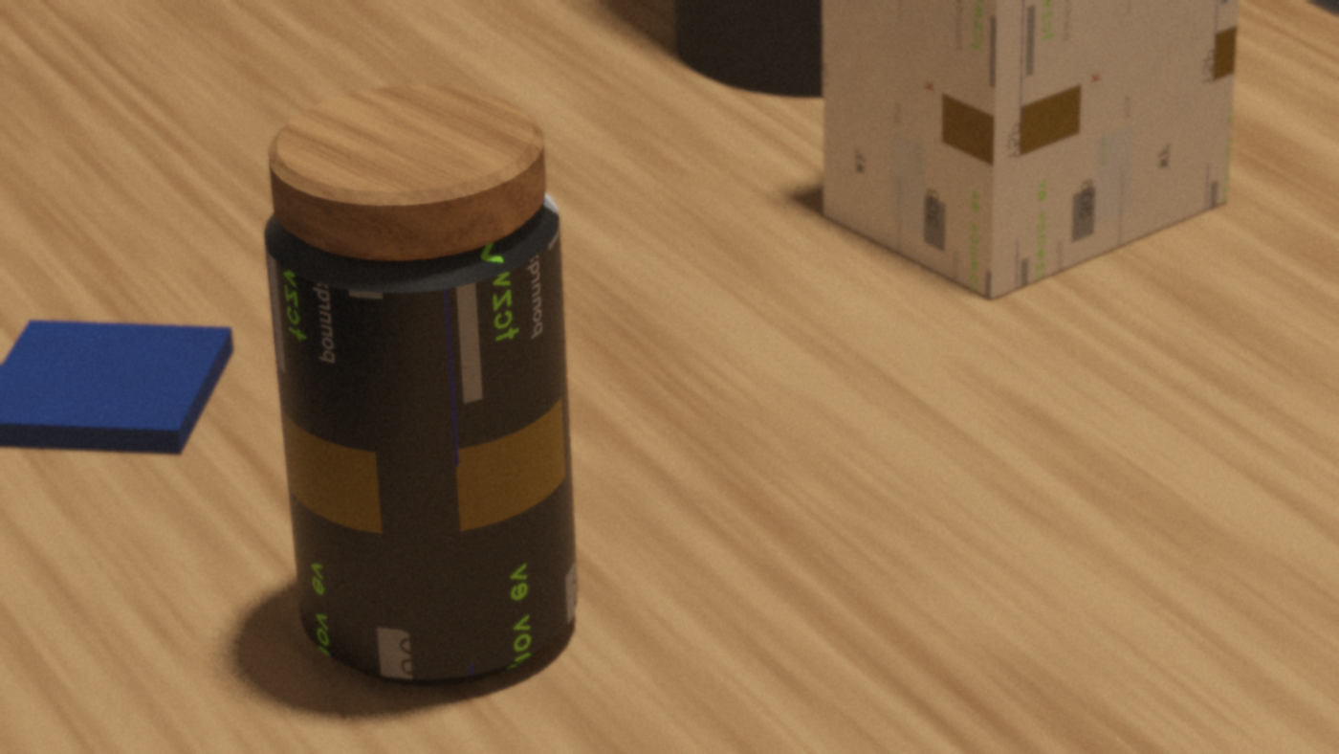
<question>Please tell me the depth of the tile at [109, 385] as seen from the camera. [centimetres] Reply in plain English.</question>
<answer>The tile at [109, 385] sits 81.8 cm from the camera.</answer>
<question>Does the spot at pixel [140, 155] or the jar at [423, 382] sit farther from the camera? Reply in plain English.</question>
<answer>Of the spot at pixel [140, 155] and the jar at [423, 382], the camera is farther from the spot at pixel [140, 155].</answer>
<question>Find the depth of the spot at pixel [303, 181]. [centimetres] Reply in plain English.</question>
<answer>The estimated depth of the spot at pixel [303, 181] from the camera is 66.0 cm.</answer>
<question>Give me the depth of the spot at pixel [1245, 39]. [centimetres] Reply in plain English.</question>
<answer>The spot at pixel [1245, 39] appears at a camera distance of 100.4 cm.</answer>
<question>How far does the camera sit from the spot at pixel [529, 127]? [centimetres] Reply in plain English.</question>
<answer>The distance from the camera to the spot at pixel [529, 127] comes out to 67.8 cm.</answer>
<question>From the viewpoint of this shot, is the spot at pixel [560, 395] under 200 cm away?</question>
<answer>Yes</answer>
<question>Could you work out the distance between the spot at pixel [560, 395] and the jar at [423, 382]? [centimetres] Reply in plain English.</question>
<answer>Measured in 3D, the distance from the spot at pixel [560, 395] to the jar at [423, 382] is 3.8 cm.</answer>
